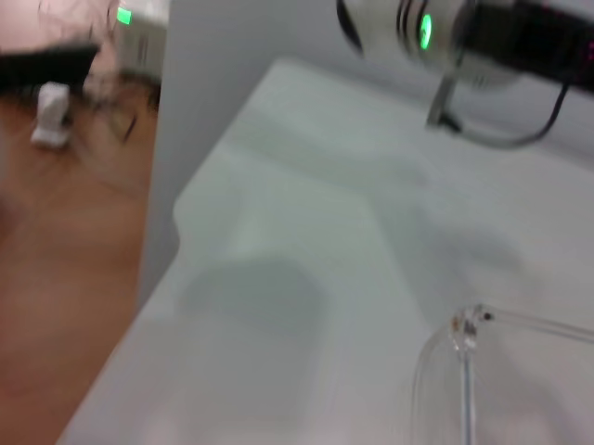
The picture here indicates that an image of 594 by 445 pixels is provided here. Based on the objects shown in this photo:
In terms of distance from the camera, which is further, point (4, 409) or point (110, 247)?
point (110, 247)

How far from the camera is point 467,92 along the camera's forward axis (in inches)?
29.21

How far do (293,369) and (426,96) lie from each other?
49.6 cm

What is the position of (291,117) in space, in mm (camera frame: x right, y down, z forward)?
(-12, -115, 601)

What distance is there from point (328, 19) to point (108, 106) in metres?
1.199

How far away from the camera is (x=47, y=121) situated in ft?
5.034

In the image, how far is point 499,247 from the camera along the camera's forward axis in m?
0.514

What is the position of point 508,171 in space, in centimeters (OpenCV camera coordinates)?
(23.0, -6.0, 63.6)

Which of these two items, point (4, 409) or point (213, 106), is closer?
point (213, 106)

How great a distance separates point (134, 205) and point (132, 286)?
10.83 inches

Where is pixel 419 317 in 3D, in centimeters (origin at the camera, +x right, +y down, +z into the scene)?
(8.6, 6.9, 41.4)

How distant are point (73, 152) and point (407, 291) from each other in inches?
55.59

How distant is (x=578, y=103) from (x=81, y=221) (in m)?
1.158

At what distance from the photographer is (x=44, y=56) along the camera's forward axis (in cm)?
164.5

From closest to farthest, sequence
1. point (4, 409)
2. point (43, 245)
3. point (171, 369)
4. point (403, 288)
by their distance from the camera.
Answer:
point (171, 369) < point (403, 288) < point (4, 409) < point (43, 245)

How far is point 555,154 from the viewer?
27.63 inches

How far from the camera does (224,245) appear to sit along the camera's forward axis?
1.395ft

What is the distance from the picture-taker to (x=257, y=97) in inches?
24.14

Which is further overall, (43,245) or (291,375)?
(43,245)

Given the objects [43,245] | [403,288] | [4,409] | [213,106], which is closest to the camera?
[403,288]

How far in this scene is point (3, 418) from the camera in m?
1.022

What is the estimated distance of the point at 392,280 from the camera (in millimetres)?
438

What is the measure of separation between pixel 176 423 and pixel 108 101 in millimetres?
1619
